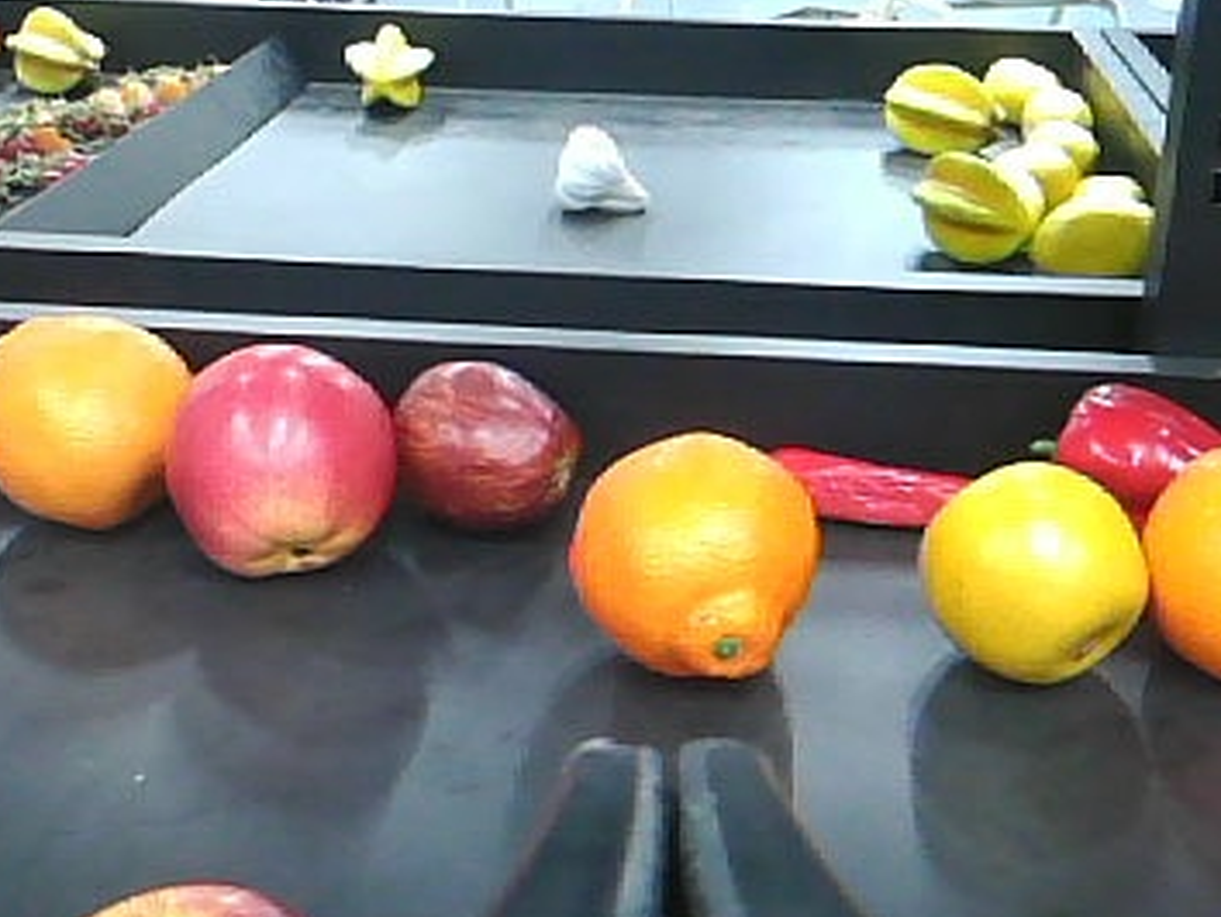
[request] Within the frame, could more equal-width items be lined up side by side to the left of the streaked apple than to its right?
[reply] no
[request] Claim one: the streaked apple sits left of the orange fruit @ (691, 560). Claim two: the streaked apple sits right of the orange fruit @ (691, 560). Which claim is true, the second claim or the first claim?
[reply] the first claim
